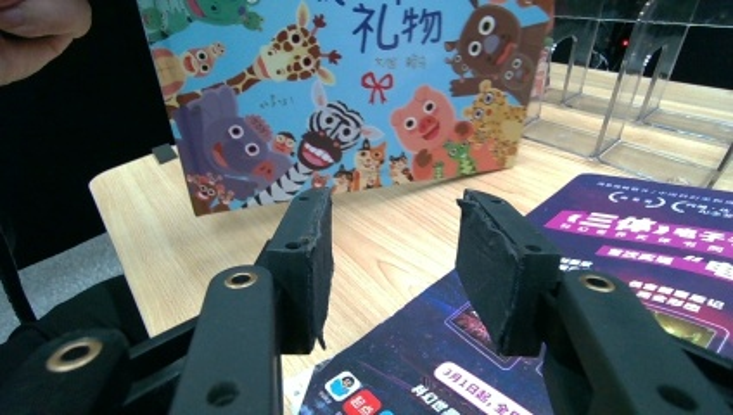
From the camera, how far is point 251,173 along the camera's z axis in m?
0.268

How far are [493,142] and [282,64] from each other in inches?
7.24

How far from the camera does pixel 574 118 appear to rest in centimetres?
40.2

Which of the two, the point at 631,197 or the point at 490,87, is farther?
the point at 490,87

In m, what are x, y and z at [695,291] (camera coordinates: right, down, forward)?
(0.144, 0.036, 0.162)

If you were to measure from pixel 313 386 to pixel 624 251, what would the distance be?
17.1 centimetres

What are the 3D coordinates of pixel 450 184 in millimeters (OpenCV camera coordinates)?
(74, -21, 325)

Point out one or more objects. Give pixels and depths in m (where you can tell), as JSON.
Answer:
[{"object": "purple magazine", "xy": [623, 277]}, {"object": "picture book", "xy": [346, 95], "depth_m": 0.264}]

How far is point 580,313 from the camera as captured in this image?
6.3 cm

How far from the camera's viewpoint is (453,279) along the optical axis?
210 millimetres

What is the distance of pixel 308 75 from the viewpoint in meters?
0.249

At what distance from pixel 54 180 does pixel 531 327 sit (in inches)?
55.71

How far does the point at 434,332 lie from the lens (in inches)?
7.00

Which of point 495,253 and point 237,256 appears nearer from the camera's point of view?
point 495,253

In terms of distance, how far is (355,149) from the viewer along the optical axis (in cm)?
28.5

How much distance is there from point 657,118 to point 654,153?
0.257ft

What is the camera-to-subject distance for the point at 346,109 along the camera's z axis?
0.882 feet

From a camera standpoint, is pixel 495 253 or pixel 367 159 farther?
pixel 367 159
